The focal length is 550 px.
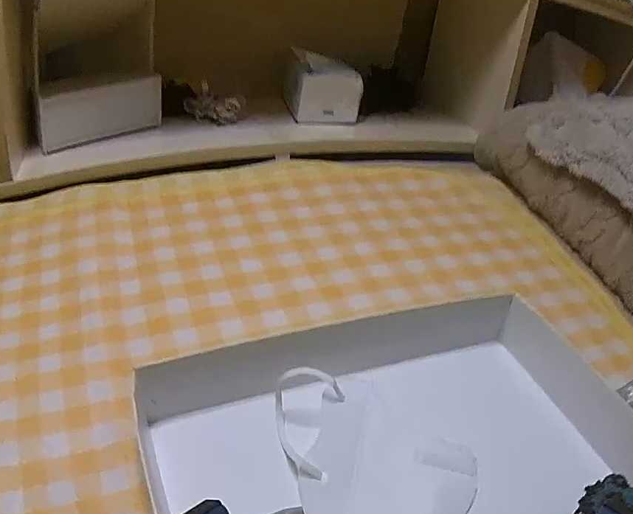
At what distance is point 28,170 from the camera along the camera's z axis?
0.620 meters

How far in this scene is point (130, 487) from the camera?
0.320 metres

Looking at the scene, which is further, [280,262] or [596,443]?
[280,262]

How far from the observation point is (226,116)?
75.1cm

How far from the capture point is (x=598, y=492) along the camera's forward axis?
0.887ft

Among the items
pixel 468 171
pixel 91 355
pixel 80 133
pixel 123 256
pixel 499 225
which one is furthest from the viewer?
pixel 468 171

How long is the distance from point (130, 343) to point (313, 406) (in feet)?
0.525

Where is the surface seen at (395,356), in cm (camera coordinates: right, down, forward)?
(6.2, 7.8, 42.3)

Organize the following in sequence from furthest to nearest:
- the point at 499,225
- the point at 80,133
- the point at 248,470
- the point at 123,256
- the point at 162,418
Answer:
the point at 80,133
the point at 499,225
the point at 123,256
the point at 162,418
the point at 248,470

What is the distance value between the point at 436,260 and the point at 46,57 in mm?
614

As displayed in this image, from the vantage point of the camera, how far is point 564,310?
0.512 m

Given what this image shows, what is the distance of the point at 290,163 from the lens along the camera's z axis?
27.45 inches

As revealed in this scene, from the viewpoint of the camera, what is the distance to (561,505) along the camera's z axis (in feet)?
1.034

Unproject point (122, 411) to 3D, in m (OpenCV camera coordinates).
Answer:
(-0.142, 0.104, 0.369)

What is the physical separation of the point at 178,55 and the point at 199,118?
0.457ft

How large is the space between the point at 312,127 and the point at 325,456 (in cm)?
53.0

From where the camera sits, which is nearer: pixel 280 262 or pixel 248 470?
pixel 248 470

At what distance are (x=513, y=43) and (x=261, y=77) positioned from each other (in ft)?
1.306

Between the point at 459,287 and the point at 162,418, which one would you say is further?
the point at 459,287

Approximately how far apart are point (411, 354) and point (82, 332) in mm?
273

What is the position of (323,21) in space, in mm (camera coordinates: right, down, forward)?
(-2, -400, 871)

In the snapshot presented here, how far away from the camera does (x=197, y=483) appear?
32.2 centimetres

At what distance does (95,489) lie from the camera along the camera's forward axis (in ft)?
1.034
